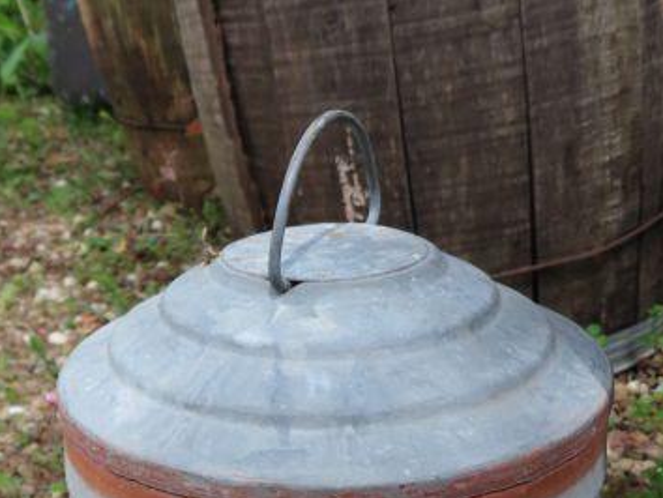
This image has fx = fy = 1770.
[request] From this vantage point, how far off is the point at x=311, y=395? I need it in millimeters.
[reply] 789 millimeters
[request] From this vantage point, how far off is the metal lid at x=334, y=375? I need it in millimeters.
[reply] 795 millimeters
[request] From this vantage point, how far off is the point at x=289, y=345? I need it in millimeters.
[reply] 806 millimeters
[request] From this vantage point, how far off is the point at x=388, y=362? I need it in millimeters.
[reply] 800 millimeters
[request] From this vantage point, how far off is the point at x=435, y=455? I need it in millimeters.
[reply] 770 millimeters
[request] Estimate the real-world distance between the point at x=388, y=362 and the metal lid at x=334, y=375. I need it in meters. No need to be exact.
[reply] 0.03 meters
